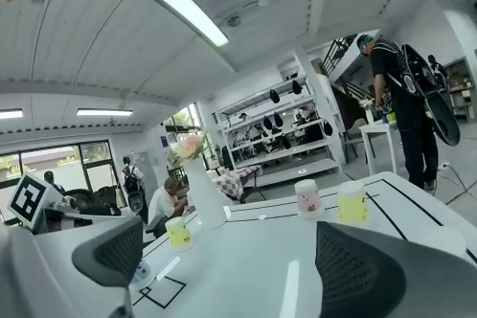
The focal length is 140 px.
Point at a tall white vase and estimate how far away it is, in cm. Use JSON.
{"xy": [210, 208], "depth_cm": 45.0}
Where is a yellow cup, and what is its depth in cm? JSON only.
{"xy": [180, 237], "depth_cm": 36.2}
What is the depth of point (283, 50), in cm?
270.9
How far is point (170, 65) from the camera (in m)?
2.416
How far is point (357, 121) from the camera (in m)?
2.257
